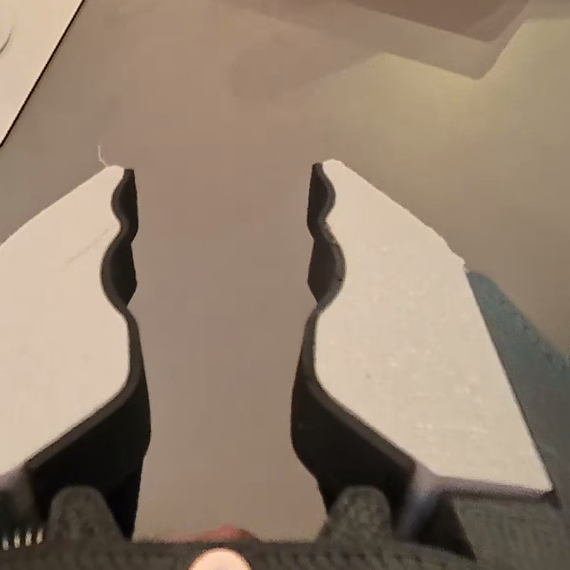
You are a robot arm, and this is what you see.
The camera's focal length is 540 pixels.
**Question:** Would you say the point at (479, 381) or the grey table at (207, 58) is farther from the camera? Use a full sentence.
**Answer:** From the camera's viewpoint, the farther of the point at (479, 381) and the grey table at (207, 58) is the grey table at (207, 58).

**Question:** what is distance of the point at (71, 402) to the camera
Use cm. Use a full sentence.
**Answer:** In this image, the depth of the point at (71, 402) is roughly 7.0cm.

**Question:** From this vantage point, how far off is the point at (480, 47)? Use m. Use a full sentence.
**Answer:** The point at (480, 47) has a depth from the camera of 0.399m.

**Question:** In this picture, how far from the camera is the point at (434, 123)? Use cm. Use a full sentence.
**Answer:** From the viewpoint of this photo, the point at (434, 123) is 38.1cm away.

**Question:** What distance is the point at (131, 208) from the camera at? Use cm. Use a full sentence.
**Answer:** Looking through the camera, the point at (131, 208) is about 11.7cm away.

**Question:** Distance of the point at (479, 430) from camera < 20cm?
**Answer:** Yes.

